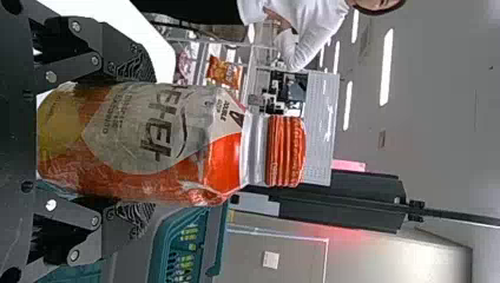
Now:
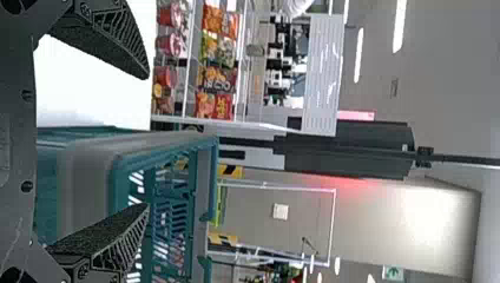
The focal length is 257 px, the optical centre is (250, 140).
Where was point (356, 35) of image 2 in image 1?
[345, 88]
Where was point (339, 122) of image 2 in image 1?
[333, 172]
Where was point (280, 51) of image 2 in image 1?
[273, 96]
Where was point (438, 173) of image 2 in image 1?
[429, 227]
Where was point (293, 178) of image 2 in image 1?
[285, 225]
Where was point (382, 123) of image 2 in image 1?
[375, 175]
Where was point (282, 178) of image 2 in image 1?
[275, 225]
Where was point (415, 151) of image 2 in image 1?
[407, 205]
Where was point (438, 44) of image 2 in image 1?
[421, 101]
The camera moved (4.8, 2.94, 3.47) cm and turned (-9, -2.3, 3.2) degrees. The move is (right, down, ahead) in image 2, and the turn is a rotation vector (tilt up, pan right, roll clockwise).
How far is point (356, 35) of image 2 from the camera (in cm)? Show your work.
Match in image 1: (345, 88)
Lens distortion: small
Corrected for the turn = (345, 88) rotated by (9, 2.3, -3.2) degrees = (357, 37)
Disparity in y = 37 - 35 = 2 px, too small to triangulate
Estimated depth: about 643.2 cm
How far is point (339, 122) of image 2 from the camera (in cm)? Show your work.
Match in image 1: (333, 172)
Lens distortion: small
Corrected for the turn = (333, 172) rotated by (9, 2.3, -3.2) degrees = (345, 127)
Disparity in x = 345 - 339 = 6 px, too small to triangulate
Estimated depth: about 153.2 cm
